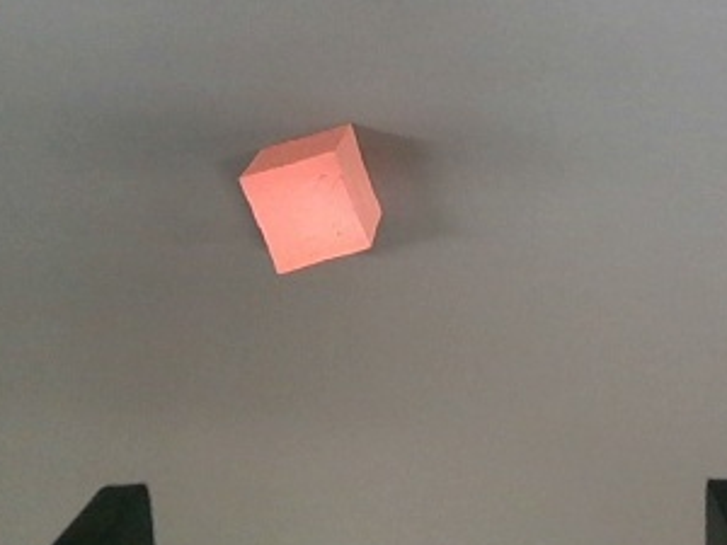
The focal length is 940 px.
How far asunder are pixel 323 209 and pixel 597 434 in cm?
25.3

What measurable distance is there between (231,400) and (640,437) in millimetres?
279

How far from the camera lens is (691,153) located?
545 millimetres

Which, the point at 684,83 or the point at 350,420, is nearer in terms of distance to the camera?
the point at 684,83

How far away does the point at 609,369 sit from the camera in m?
0.615

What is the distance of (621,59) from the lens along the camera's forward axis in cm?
52.9

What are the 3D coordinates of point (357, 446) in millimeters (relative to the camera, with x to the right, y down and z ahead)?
(-2, 118, 672)

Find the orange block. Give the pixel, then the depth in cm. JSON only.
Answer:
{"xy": [311, 197], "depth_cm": 53.6}

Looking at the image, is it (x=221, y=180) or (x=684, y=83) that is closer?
(x=684, y=83)

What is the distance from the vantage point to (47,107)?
0.603 metres

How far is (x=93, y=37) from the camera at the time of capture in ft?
1.898

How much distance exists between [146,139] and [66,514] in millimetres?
298

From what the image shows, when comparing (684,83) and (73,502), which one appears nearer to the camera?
(684,83)

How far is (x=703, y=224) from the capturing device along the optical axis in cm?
56.3

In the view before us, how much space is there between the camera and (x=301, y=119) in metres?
0.579

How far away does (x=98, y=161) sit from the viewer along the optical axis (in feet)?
2.010

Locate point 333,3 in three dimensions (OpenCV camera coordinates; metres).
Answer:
(-0.018, -0.158, 0.545)

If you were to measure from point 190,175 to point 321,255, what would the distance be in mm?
114
